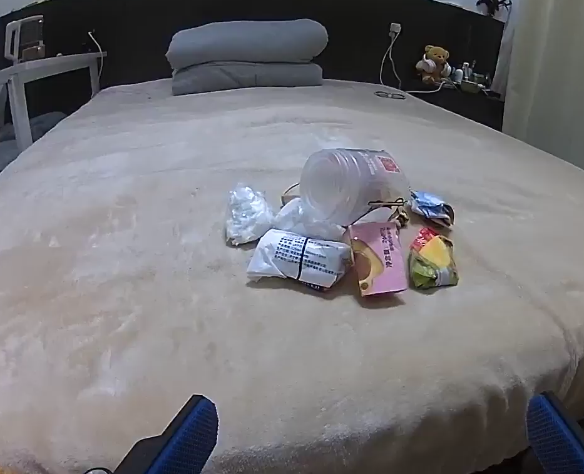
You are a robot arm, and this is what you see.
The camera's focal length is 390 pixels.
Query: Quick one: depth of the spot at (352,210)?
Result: 307 mm
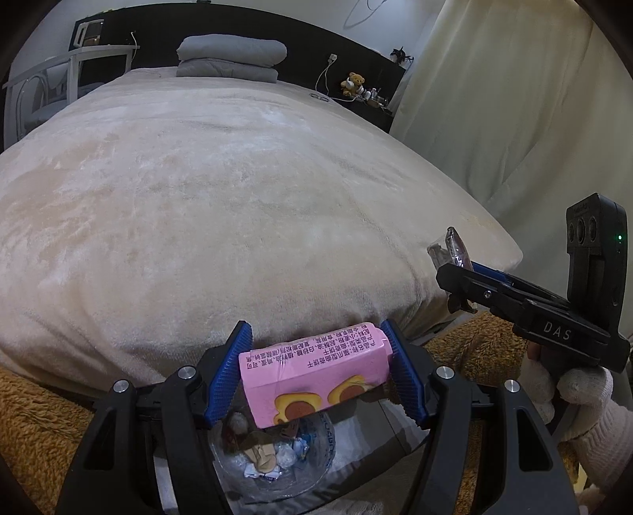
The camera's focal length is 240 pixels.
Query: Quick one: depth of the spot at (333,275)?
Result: 238 mm
